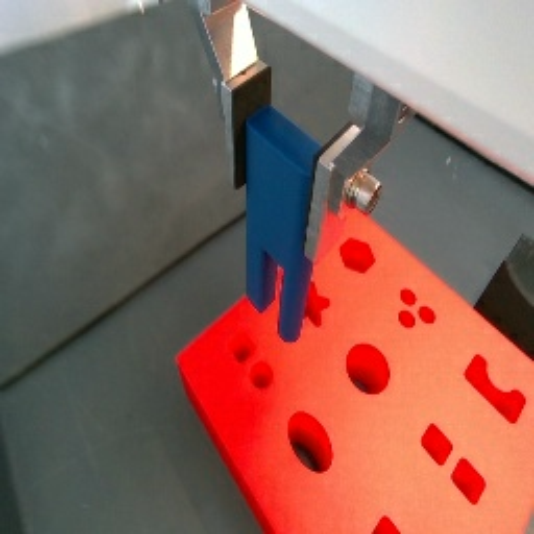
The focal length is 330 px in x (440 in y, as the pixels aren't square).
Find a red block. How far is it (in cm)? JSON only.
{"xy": [395, 407], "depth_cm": 25.1}
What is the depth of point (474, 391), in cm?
25.8
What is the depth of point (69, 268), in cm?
32.6
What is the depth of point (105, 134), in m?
0.340
